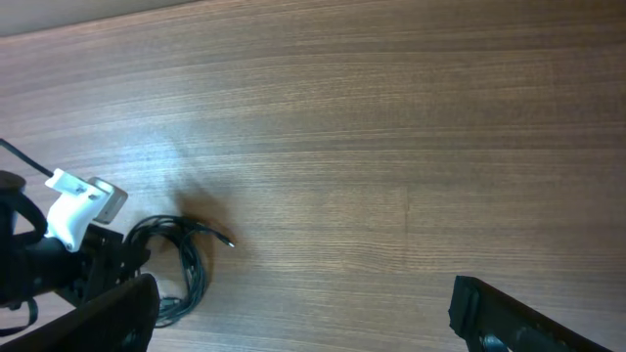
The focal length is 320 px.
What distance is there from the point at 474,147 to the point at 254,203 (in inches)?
10.95

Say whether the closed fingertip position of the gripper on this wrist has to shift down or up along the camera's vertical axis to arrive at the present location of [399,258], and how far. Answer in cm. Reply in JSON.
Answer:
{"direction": "down", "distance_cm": 6.4}

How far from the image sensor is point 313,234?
0.40m

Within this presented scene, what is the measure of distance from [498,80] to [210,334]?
1.564ft

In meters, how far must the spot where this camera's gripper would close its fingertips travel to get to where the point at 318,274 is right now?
0.31

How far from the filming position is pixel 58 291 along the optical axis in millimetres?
338

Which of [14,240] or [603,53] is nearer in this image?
[14,240]

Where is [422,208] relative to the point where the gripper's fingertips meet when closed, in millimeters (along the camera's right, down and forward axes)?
(133, 5, 280)

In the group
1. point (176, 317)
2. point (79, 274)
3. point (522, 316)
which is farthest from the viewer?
point (176, 317)

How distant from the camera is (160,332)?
42.5cm

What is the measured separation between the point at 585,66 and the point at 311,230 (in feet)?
1.20

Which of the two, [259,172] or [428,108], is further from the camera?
[259,172]

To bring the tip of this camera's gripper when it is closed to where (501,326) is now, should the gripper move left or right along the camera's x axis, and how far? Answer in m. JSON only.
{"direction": "right", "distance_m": 0.046}

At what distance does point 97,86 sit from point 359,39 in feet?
1.32

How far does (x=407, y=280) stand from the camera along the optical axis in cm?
37.0

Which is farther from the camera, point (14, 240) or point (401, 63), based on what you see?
point (401, 63)

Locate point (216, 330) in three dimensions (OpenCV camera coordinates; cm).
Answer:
(-12.1, 20.2, 40.9)

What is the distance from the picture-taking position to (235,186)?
42.4cm

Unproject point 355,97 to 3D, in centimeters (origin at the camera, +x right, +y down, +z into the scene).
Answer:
(5.8, -9.9, 40.3)

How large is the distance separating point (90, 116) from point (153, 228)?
0.21 metres

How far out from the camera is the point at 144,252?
15.99 inches

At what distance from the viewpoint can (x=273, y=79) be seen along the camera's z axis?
1.405ft

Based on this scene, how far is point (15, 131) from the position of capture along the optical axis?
0.51 metres

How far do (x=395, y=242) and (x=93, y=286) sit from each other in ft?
1.11

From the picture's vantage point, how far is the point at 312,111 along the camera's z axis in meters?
0.41

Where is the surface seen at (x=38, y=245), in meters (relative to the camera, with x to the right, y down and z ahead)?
(-0.265, 0.069, 0.306)

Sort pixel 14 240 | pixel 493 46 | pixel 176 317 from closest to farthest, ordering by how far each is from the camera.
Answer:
pixel 14 240, pixel 493 46, pixel 176 317
